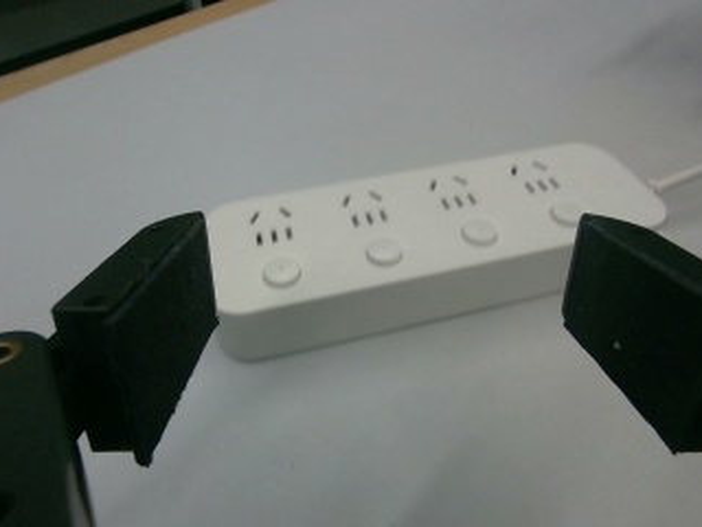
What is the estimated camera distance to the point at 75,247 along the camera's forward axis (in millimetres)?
249

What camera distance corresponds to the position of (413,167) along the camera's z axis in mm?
287

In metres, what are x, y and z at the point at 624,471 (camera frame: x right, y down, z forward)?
(0.092, 0.070, 0.158)

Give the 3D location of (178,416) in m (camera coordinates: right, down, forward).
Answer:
(-0.065, 0.058, 0.180)

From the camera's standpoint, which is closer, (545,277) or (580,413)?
(580,413)

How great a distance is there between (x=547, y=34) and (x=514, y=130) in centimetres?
18.3

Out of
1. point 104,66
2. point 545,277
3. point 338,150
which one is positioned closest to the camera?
point 545,277

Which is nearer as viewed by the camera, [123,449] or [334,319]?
[123,449]

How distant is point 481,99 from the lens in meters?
0.34

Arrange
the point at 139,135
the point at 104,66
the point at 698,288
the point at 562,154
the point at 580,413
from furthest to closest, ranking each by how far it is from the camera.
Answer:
the point at 104,66 → the point at 139,135 → the point at 562,154 → the point at 580,413 → the point at 698,288

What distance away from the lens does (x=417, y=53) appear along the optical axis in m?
0.41

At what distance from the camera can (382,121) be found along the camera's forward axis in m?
0.33

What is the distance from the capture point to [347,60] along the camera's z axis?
1.319 ft

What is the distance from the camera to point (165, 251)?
87 mm

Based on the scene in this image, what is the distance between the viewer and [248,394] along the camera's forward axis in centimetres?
18.5

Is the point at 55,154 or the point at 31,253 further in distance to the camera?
the point at 55,154

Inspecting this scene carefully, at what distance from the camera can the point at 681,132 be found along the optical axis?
0.30 m

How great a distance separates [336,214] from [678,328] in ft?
0.50

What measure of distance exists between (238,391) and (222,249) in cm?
5.8

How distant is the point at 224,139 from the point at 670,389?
0.30 m

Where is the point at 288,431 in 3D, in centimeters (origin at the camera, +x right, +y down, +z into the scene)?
(-2.3, 6.1, 17.4)

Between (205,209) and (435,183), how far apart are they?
12.9 centimetres

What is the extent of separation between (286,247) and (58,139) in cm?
23.4
